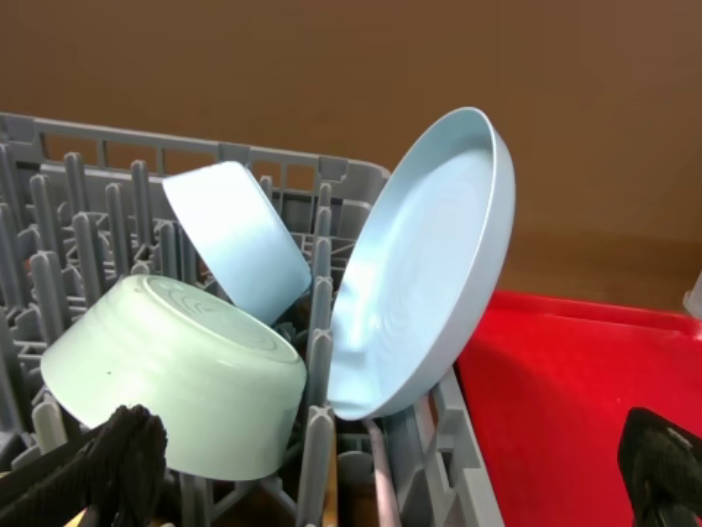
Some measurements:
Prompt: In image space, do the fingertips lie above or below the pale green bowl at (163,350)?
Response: below

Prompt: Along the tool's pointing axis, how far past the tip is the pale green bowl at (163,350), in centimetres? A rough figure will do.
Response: 8 cm

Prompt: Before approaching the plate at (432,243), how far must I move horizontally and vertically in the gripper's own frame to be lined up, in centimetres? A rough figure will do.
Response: 3 cm to the right / 5 cm down

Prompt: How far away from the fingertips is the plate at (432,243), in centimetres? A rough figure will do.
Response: 21 cm

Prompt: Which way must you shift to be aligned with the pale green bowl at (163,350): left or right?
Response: left

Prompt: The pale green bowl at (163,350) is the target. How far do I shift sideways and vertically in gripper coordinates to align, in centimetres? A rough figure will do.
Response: 9 cm to the left / 4 cm down

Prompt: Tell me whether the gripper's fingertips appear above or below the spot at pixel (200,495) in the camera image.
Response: above

